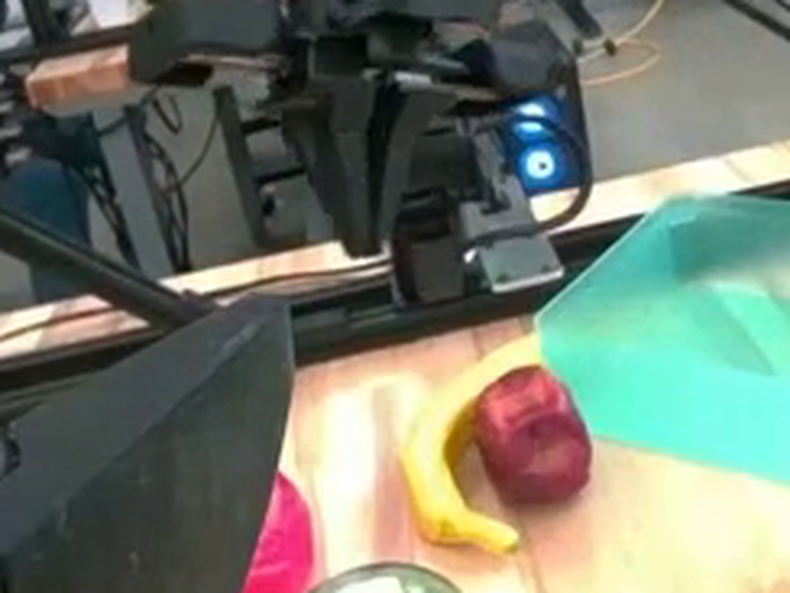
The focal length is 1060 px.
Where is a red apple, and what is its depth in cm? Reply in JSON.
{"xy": [529, 422], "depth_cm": 52.2}
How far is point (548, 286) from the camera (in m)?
0.716
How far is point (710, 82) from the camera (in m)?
3.487
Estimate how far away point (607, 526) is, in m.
0.516
